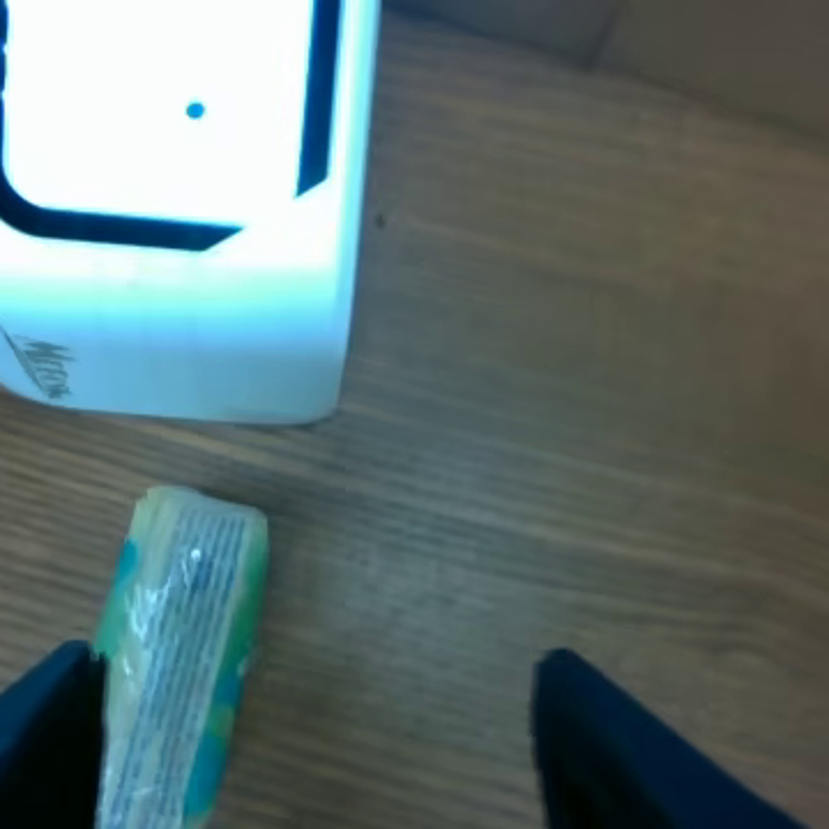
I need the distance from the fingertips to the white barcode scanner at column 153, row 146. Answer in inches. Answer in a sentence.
The fingertips are 4.4 inches from the white barcode scanner.

